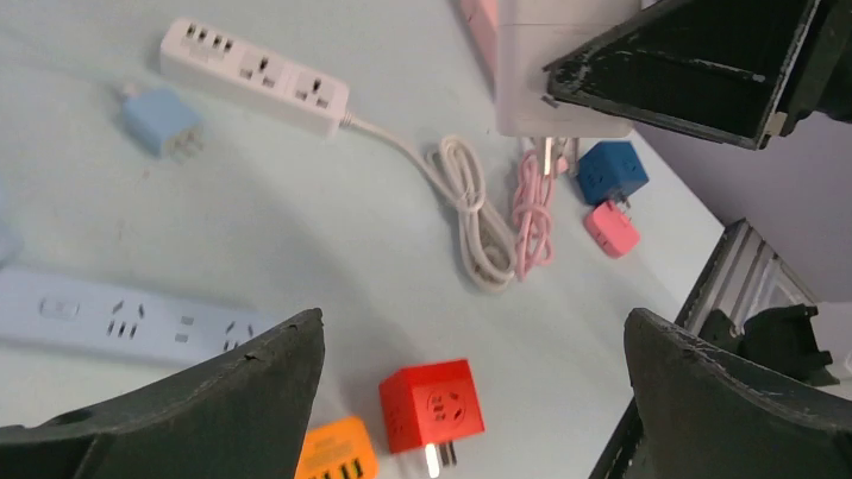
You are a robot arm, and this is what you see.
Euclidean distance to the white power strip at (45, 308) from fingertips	32.1 centimetres
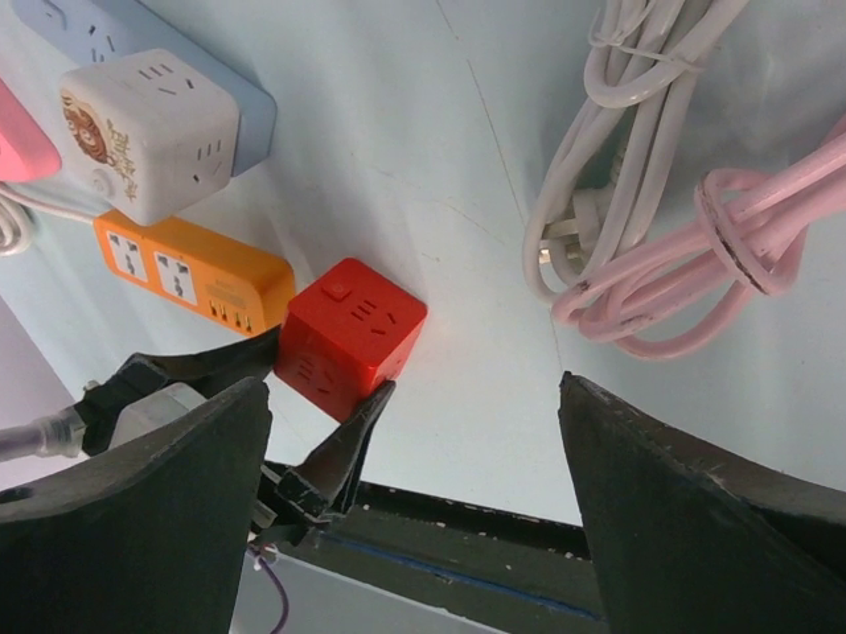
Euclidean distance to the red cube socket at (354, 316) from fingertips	16.4 centimetres
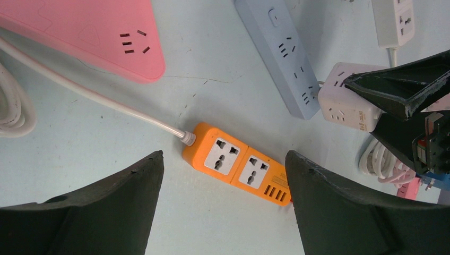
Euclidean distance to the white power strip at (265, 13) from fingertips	17.8 centimetres
